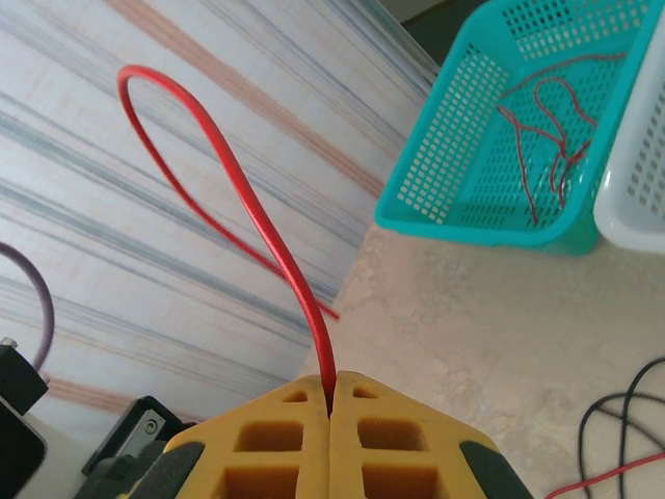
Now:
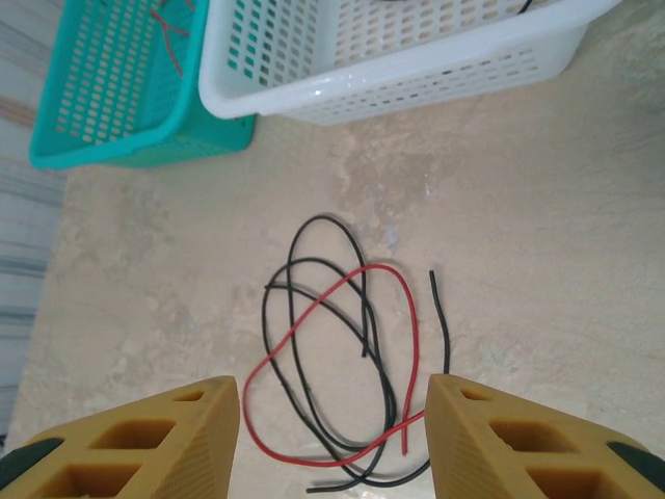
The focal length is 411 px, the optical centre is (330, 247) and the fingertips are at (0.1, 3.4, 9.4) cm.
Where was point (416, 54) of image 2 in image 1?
out of view
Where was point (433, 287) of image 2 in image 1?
out of view
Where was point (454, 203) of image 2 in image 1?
out of view
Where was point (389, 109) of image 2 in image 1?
out of view
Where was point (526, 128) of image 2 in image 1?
out of view
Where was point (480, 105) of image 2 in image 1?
out of view
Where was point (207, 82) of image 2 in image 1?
[606, 206]
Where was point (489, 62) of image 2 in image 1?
out of view
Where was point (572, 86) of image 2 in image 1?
out of view
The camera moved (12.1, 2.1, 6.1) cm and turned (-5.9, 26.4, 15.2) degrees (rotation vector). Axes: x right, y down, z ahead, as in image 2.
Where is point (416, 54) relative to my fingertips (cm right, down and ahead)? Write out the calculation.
In image 1: out of view, so can't triangulate
Depth ≈ 20.0 cm
Right of the camera = (x − centre x) × depth ÷ focal length = (416 − 330) × 20.0 ÷ 411 = 4.2 cm
Down from the camera = (y − centre y) × depth ÷ focal length = (54 − 247) × 20.0 ÷ 411 = -9.4 cm
Offset = (right, down, depth) − fingertips = (4.2, -9.4, 20.0) − (0.1, 3.4, 9.4) = (4.1, -12.8, 10.6) cm
If I closed now, would that point be between the fingertips? no
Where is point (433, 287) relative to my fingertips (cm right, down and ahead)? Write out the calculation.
In image 1: out of view, so can't triangulate
Depth ≈ 27.4 cm
Right of the camera = (x − centre x) × depth ÷ focal length = (433 − 330) × 27.4 ÷ 411 = 6.9 cm
Down from the camera = (y − centre y) × depth ÷ focal length = (287 − 247) × 27.4 ÷ 411 = 2.7 cm
Offset = (right, down, depth) − fingertips = (6.9, 2.7, 27.4) − (0.1, 3.4, 9.4) = (6.8, -0.7, 18.0) cm
If I closed now, would that point be between the fingertips? no
